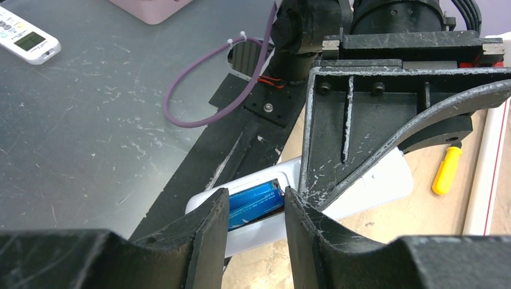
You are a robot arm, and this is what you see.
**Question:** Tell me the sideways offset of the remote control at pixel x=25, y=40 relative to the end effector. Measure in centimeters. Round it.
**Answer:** 32 centimeters to the left

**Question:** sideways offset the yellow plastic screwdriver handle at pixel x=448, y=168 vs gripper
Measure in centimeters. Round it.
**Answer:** 27 centimeters to the right

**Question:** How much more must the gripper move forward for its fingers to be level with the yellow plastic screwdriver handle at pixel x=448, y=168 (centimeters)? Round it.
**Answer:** 15 centimeters

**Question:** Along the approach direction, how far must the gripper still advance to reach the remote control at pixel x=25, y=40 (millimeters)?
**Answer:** 274 millimeters

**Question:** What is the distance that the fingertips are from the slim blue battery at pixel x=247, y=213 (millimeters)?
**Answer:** 15 millimeters

